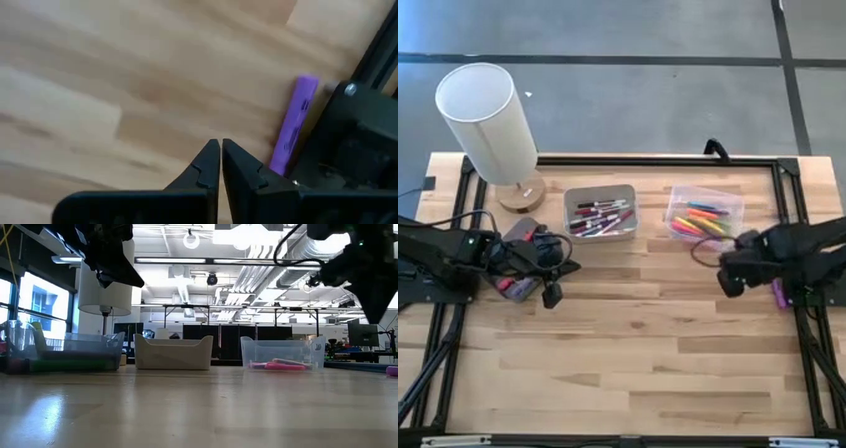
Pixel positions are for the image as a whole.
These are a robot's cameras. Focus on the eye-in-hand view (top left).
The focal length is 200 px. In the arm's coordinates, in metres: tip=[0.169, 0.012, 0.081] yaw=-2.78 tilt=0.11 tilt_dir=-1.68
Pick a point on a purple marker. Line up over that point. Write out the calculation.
Purple marker: at (294, 123)
Going straight down, the gripper lands at: (208, 105)
Gap right in the image ≈ 0.086 m
Gap up in the image ≈ -0.018 m
Image right, in the arm's axes = (cos(yaw), sin(yaw)) = (cos(-2.78), sin(-2.78)) = (-0.935, -0.354)
Image up, in the arm's axes = (-sin(yaw), cos(yaw)) = (0.354, -0.935)
Move = gap right * image right + gap up * image up = 0.086 * (-0.935, -0.354) + (-0.018) * (0.354, -0.935) = (-0.087, -0.014) m
New position = tip + move = (0.169, 0.012) + (-0.087, -0.014) = (0.082, -0.002) m
Length of the move = sqrt((-0.087)^2 + (-0.014)^2) = 0.088 m
Already lined up (within 0.02 m)? 0.088 >= 0.02, so no
